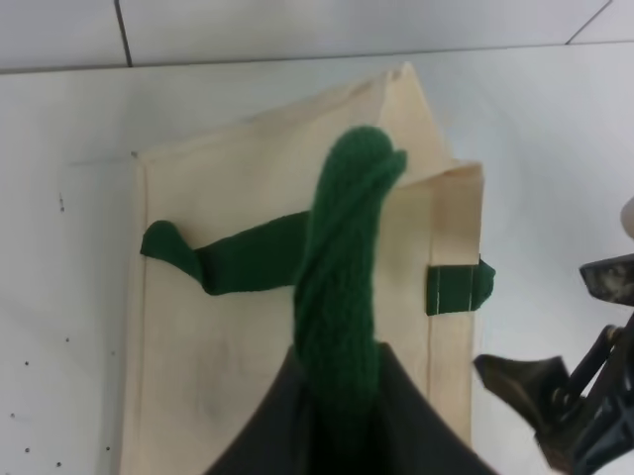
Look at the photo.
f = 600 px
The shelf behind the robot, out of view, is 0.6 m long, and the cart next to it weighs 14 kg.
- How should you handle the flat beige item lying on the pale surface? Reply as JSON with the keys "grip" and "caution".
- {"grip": "pinch it gently by an edge", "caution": "lift slowly so it does not crumple or snag"}
- How far is point (400, 197) from me, looking through this camera?
- Roughly 16.9 inches
- How far is point (100, 307) to the bag at (229, 327)?
- Roughly 3.6 inches
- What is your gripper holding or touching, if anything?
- A green strip
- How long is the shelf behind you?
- 0.6 m
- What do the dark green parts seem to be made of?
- They seem to be made of soft fabric.
- how far away is point (139, 152) from the camera in this shot
- Roughly 17.4 inches
